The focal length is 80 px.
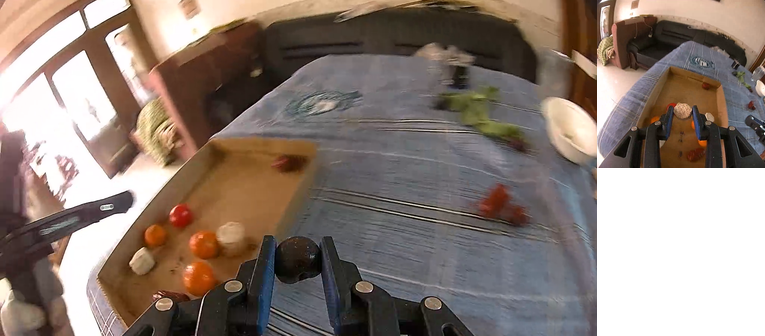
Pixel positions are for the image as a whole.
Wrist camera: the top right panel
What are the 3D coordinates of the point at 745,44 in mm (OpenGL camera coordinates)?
(1249, 792, -1041)

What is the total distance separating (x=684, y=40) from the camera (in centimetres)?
120.4

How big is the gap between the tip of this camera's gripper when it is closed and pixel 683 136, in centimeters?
8.4

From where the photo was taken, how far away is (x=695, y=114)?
0.09m

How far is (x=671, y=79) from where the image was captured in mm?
275

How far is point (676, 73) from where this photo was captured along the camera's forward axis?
0.920ft

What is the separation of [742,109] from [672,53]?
0.44m

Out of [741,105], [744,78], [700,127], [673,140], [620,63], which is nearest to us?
[700,127]

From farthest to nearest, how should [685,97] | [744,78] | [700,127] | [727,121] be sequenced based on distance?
[744,78] > [685,97] > [727,121] > [700,127]

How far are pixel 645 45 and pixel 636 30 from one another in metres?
0.36

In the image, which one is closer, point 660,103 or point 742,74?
point 660,103

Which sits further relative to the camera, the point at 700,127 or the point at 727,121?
the point at 727,121

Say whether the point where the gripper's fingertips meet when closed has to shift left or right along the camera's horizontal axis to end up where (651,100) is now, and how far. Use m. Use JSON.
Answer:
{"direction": "left", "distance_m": 0.075}

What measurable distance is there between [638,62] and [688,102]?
121.7cm

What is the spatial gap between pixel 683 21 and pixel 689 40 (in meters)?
0.51

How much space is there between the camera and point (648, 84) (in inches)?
9.19

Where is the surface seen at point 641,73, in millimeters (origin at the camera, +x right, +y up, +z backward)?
(-687, 190, -1262)

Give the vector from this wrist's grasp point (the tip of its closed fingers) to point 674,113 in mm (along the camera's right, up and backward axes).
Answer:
(-13, -4, 15)

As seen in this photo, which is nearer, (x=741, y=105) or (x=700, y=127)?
(x=700, y=127)

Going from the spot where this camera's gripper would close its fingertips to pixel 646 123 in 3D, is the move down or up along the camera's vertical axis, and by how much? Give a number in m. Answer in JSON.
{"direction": "down", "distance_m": 0.050}

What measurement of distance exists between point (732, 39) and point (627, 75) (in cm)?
201.6

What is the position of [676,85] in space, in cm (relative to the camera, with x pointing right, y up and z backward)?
(-1.6, -0.3, -26.1)

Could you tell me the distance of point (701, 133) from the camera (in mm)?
61

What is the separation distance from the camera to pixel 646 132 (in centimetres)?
6.2

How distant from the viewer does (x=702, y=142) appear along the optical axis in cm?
13.2

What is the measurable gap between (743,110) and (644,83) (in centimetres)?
40.3

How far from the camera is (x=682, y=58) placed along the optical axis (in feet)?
1.27
